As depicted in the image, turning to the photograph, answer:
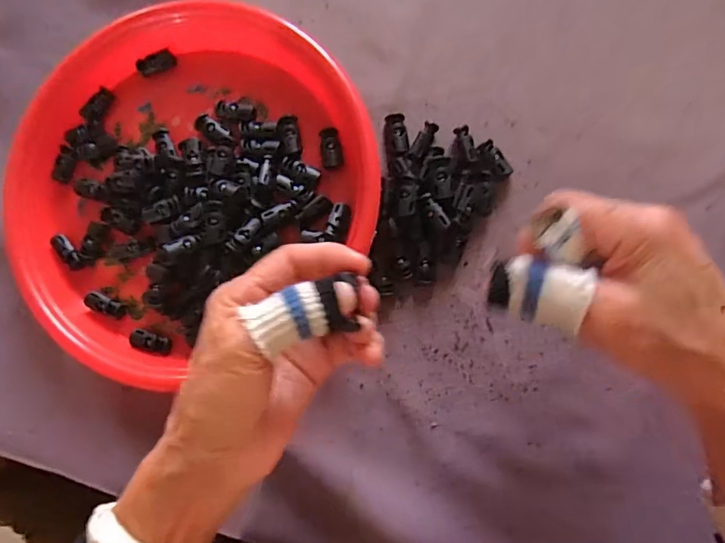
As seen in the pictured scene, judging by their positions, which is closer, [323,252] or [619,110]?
[323,252]

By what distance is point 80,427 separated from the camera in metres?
0.362

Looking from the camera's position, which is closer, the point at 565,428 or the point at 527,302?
the point at 527,302

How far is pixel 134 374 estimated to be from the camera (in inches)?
13.25

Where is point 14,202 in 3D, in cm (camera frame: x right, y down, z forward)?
(-24.7, -4.9, 35.0)

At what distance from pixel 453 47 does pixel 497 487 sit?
289 mm

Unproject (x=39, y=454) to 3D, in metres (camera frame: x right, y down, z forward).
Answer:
(-0.239, 0.135, 0.362)

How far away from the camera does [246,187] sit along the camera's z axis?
338 millimetres

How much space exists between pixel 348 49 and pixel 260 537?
0.336 meters

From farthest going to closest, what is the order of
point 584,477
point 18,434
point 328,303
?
1. point 18,434
2. point 584,477
3. point 328,303

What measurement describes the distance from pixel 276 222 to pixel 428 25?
0.558 feet

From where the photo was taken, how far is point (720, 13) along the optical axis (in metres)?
0.333

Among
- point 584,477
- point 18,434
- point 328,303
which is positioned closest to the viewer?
point 328,303

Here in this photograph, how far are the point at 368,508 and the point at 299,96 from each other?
278 millimetres

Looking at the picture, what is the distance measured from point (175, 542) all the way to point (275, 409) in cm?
7.6

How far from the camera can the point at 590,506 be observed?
1.047ft

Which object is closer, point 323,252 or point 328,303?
point 328,303

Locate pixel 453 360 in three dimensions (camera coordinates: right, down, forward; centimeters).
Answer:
(5.8, 5.8, 33.4)

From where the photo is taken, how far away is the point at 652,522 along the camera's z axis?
0.311 meters

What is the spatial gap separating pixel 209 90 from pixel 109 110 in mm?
76

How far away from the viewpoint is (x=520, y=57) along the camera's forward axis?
0.348m

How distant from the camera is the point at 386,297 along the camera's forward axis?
0.339 meters

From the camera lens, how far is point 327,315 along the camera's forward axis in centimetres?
21.7
